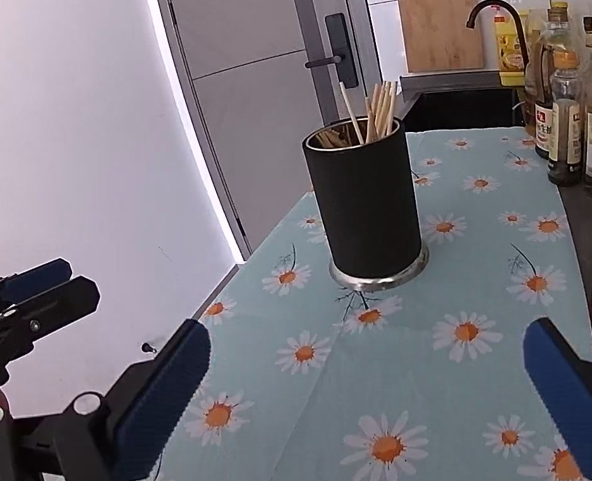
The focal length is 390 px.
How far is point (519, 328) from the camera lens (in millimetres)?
303

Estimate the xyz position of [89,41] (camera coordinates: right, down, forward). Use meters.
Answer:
(-0.872, -0.761, 1.252)

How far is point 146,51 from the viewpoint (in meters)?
1.502

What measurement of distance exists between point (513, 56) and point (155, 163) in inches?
57.72

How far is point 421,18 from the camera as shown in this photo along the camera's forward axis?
1.034 m

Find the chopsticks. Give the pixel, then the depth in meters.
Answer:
(378,111), 0.393 meters

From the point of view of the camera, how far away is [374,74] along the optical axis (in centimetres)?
124.9

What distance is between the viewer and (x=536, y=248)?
1.246 feet

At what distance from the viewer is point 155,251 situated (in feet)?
5.447

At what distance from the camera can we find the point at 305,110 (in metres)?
1.468

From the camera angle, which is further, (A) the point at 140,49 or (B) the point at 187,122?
(B) the point at 187,122

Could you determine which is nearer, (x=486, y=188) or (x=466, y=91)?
(x=486, y=188)

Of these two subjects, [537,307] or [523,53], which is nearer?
[537,307]

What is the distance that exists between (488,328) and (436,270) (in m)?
0.104

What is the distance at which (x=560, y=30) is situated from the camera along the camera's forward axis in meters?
0.432

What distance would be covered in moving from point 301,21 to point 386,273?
1187 mm

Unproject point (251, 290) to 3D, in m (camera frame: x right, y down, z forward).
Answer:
(-0.057, 0.062, 0.482)

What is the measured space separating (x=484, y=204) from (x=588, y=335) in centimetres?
26.7
